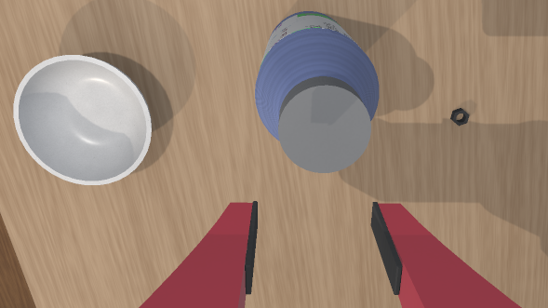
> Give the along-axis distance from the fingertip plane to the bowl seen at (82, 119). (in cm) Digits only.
16.2
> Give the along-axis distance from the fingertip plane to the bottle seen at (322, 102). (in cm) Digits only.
1.8
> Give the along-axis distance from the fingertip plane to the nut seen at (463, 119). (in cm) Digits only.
16.0
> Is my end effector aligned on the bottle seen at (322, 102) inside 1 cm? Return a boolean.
false
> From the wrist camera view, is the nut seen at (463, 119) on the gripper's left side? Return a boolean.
false
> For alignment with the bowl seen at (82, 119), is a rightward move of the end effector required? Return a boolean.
false
